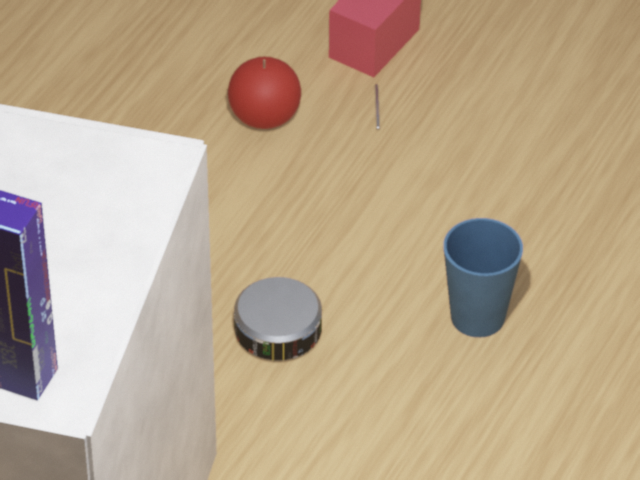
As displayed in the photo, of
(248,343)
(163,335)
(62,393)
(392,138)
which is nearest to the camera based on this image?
(62,393)

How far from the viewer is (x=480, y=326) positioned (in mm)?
2521

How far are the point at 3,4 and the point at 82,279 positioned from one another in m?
0.891

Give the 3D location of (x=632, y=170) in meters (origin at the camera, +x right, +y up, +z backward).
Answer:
(0.322, 0.072, -2.696)

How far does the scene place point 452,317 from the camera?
2537mm

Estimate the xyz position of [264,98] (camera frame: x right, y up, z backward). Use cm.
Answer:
(-5.7, 14.5, -268.4)

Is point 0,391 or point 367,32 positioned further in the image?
point 367,32

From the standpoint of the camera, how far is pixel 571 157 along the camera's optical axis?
2.709 metres

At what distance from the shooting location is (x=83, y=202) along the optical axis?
2098 mm

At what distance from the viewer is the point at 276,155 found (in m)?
2.707

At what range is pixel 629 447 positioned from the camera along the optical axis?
2.442 m

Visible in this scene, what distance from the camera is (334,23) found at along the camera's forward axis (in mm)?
2771

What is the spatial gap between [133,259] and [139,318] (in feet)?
0.191

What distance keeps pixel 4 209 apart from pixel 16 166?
0.951ft

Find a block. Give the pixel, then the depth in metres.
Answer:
(371, 31), 2.746 metres

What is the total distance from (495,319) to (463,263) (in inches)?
2.50

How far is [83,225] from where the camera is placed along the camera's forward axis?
208.1 cm

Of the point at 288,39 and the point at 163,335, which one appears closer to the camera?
the point at 163,335
